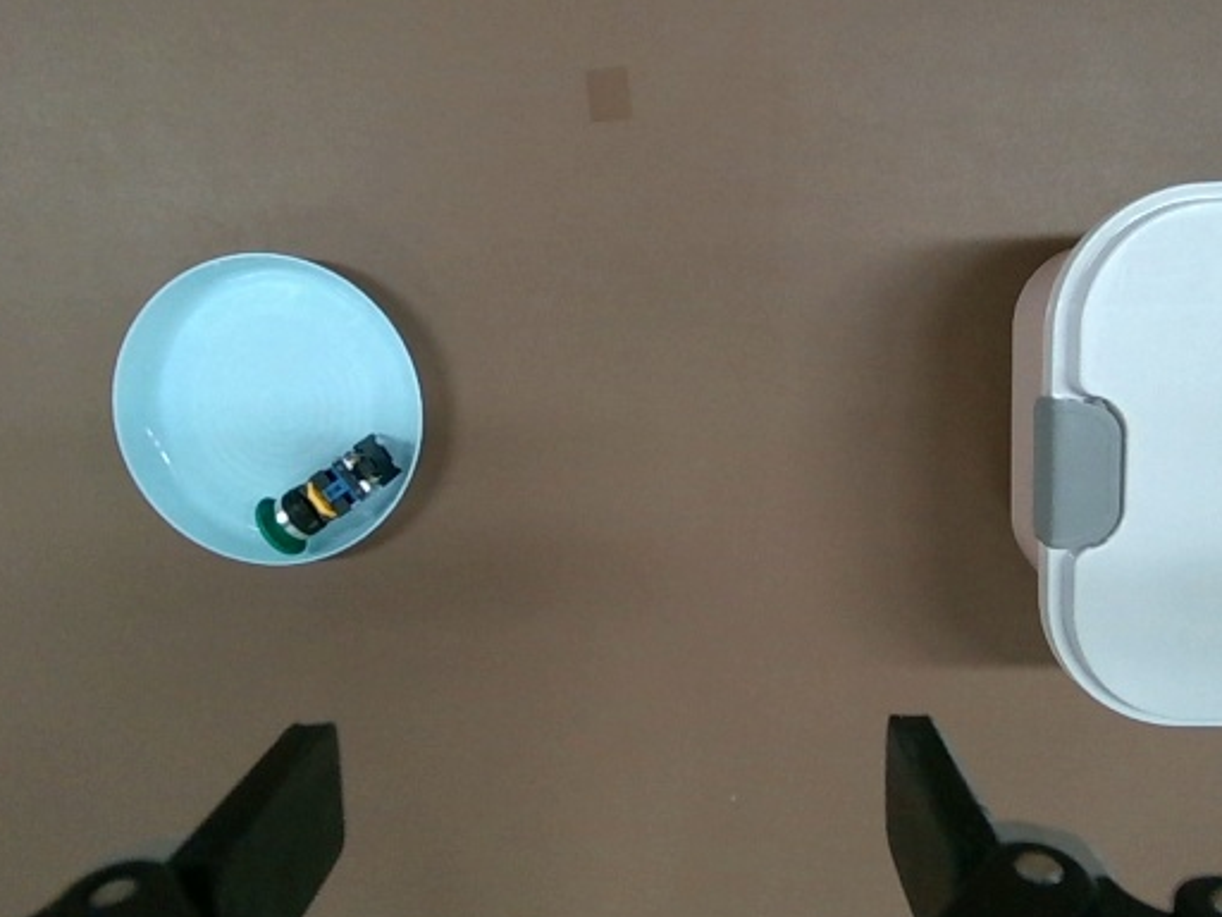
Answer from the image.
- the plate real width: 186 mm
